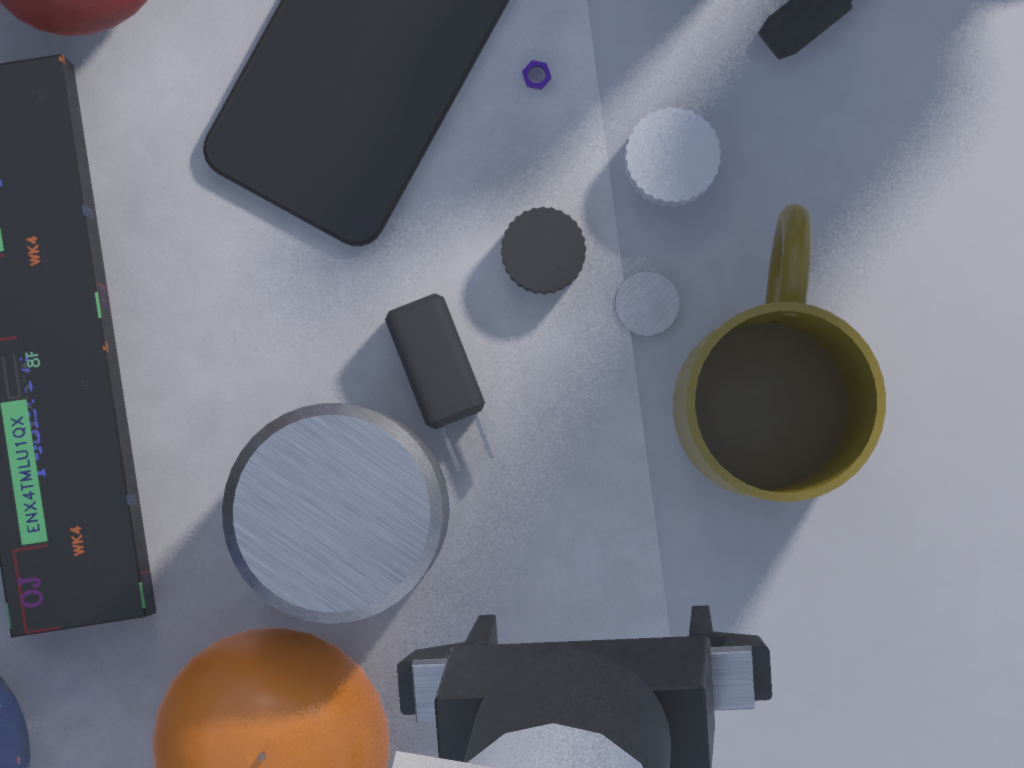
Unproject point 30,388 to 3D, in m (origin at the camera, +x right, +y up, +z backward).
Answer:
(-0.171, -0.002, -1.288)

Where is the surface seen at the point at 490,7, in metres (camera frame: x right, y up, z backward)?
(-0.008, 0.137, -1.318)

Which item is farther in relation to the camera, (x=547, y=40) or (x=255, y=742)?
(x=547, y=40)

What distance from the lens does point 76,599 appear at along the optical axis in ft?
4.219

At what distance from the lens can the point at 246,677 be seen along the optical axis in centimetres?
125.2

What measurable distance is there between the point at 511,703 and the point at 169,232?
1.310 ft

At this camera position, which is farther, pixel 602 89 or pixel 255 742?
pixel 602 89

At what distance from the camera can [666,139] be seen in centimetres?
130.0

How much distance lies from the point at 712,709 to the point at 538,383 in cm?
29.7

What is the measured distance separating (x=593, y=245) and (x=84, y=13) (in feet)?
0.664

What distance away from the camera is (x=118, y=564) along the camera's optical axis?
128.6 centimetres

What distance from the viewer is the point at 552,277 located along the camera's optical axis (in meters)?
1.303

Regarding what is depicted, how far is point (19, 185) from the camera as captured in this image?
1.289 m

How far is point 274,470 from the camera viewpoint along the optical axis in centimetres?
121.3

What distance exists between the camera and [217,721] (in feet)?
4.094

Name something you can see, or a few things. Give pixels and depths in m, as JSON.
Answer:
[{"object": "cap", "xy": [543, 250], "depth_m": 1.303}, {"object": "coin", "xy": [647, 303], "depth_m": 1.322}]

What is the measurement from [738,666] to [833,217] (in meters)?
0.310

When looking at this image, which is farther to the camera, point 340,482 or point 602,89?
point 602,89
